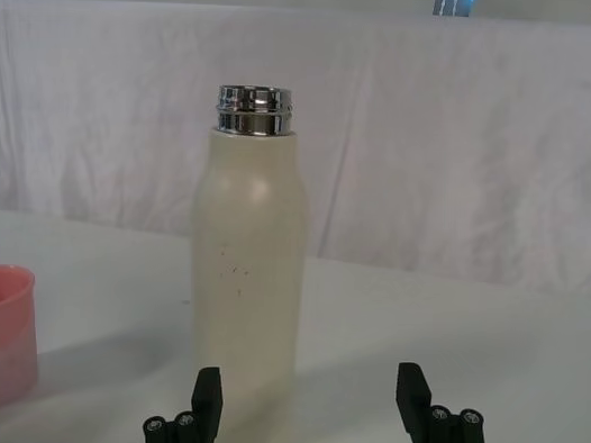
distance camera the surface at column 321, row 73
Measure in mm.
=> 577
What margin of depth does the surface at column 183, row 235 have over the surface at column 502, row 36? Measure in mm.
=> 169
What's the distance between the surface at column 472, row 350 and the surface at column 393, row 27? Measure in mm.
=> 384
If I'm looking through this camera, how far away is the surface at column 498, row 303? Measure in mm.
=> 501
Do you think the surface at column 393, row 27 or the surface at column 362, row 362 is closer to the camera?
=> surface at column 362, row 362
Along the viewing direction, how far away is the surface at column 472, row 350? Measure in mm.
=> 407
